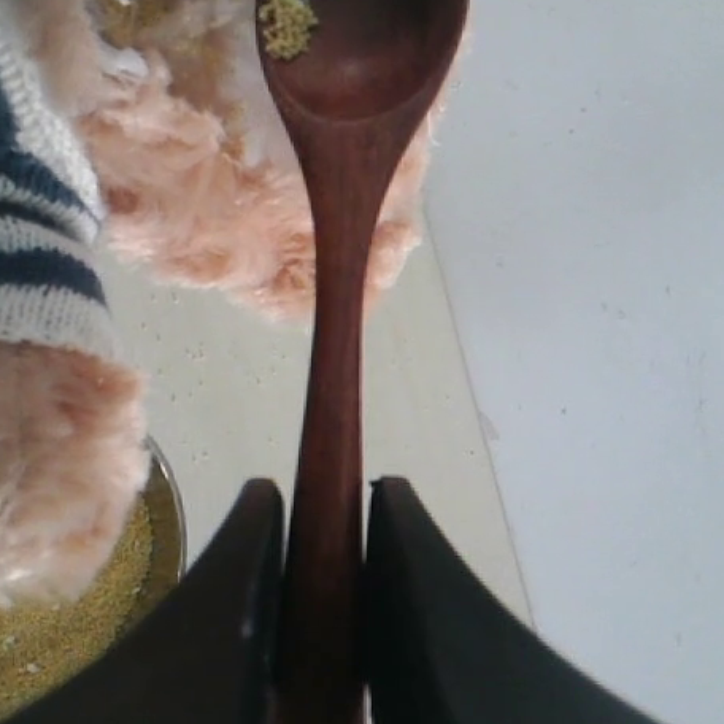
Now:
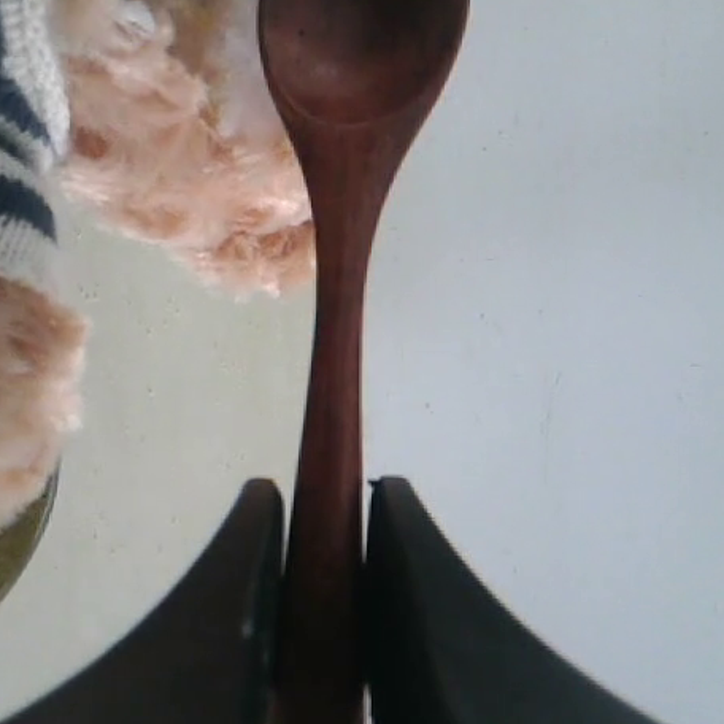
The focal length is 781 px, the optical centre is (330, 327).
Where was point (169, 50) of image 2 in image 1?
[169, 90]
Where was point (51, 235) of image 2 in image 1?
[96, 297]
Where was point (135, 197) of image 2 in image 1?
[177, 244]
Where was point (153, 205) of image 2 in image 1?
[196, 249]
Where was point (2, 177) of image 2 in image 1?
[38, 249]
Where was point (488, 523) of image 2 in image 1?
[654, 527]
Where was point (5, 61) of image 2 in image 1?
[18, 136]
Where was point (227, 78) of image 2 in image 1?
[244, 108]
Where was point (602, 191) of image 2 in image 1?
[706, 146]
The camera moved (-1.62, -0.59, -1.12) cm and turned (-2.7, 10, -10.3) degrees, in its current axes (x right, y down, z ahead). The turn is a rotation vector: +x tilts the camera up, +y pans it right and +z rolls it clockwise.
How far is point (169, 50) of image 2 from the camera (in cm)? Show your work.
Same point in image 1: (169, 90)
Lens distortion: small
With the camera's turn undone = (169, 90) rotated by (2.7, -10, 10.3) degrees = (69, -3)
Shift in x = 69 - 169 = -100 px
Pixels from centre = 69 - 330 = -261 px
Depth = (focal length * move right - pixels from centre * move ahead) / shift = (781 * (-1.62) - (-261) * (-1.12)) / (-100) = (-1265.22 - 292.32) / (-100) = -1557.54 / (-100) = 15.6 cm
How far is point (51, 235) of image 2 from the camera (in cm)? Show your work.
Same point in image 1: (96, 297)
Lens distortion: small
With the camera's turn undone = (96, 297) rotated by (2.7, -10, 10.3) degrees = (-50, 199)
Shift in x = -50 - 51 = -101 px
Pixels from centre = -50 - 330 = -380 px
Depth = (focal length * move right - pixels from centre * move ahead) / shift = (781 * (-1.62) - (-380) * (-1.12)) / (-101) = (-1265.22 - 425.6) / (-101) = -1690.82 / (-101) = 16.7 cm
